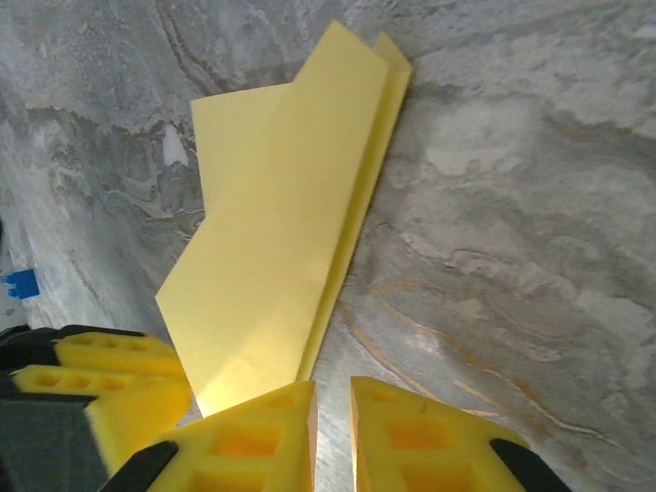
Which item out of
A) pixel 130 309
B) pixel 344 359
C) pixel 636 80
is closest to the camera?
pixel 636 80

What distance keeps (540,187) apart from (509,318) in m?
0.029

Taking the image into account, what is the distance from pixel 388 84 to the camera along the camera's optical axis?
92mm

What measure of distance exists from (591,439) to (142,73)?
0.204 meters

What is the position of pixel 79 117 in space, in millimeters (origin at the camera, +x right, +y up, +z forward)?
(-155, 80, 246)

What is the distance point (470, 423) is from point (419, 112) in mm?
65

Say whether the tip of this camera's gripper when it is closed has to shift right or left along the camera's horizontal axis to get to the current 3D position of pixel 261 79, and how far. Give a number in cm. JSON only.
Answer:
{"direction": "left", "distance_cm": 2.2}

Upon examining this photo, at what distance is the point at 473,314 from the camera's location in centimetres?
9.2

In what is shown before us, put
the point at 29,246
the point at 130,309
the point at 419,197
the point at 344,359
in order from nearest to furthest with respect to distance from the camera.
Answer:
the point at 419,197
the point at 344,359
the point at 130,309
the point at 29,246

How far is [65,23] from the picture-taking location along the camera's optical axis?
0.229 metres

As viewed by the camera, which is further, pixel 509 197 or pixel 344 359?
pixel 344 359

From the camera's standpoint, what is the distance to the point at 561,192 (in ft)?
0.245

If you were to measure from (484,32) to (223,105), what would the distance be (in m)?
0.092

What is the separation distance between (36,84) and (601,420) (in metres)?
0.382

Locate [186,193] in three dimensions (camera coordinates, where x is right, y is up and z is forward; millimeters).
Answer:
(-62, 23, 174)

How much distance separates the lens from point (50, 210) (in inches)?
13.70

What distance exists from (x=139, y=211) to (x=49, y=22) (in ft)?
0.477

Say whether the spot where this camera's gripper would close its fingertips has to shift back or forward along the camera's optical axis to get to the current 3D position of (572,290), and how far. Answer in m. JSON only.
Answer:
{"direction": "back", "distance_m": 0.017}

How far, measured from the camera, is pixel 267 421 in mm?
71

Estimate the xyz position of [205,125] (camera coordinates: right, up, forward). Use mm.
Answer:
(-47, 46, 150)

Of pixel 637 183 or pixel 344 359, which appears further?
pixel 344 359

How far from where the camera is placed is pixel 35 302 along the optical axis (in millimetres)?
505

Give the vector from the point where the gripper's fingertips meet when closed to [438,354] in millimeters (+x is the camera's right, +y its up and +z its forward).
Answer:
(27, 8, 8)

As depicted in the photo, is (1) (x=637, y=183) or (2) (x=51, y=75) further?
(2) (x=51, y=75)

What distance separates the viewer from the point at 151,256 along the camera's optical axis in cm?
21.4

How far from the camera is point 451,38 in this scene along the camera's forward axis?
0.270 ft

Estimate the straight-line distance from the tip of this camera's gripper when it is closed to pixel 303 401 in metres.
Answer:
0.017
